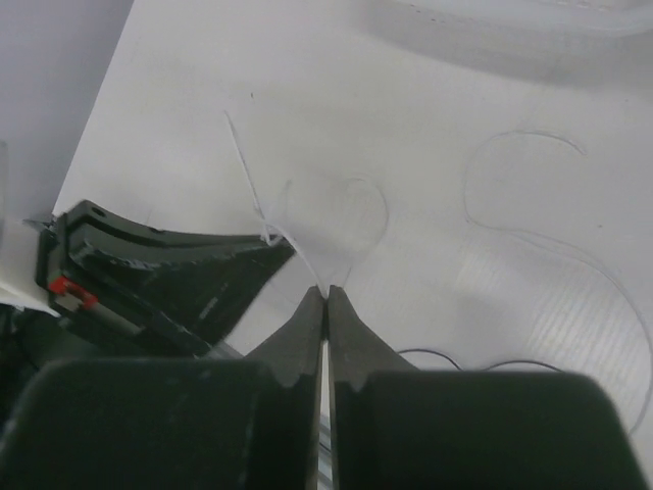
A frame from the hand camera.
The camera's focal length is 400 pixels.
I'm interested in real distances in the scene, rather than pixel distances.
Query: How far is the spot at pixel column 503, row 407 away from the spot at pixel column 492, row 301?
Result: around 13.0 in
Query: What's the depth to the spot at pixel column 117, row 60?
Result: around 23.5 in
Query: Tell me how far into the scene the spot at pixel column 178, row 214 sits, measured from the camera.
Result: around 19.8 in
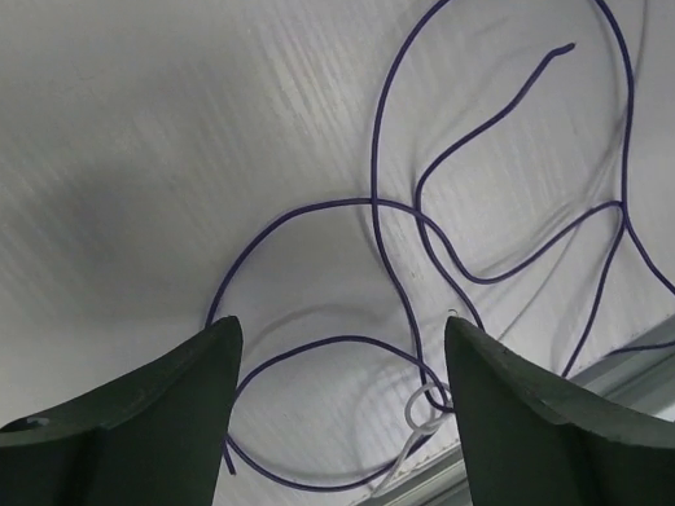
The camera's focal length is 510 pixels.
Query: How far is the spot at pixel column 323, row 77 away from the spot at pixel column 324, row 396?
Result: around 4.0 in
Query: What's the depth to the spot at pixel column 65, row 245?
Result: around 5.5 in
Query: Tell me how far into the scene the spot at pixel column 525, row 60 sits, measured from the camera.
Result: around 6.0 in
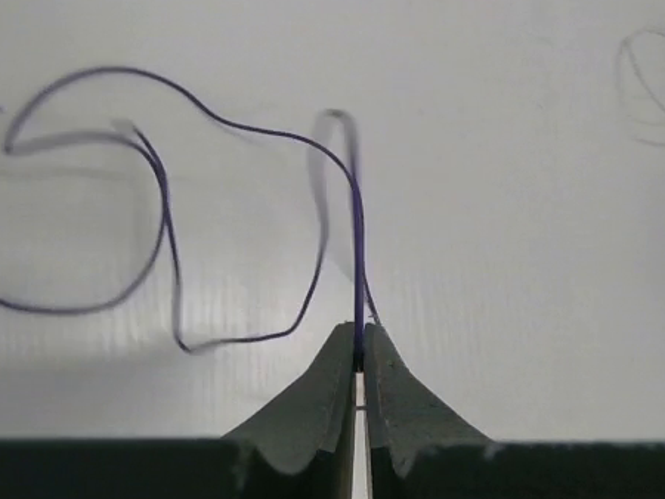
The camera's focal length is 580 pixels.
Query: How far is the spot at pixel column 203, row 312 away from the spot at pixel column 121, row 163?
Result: around 2.6 in
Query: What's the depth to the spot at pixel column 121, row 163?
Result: around 8.9 in
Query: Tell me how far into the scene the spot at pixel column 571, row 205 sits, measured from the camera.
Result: around 13.0 in
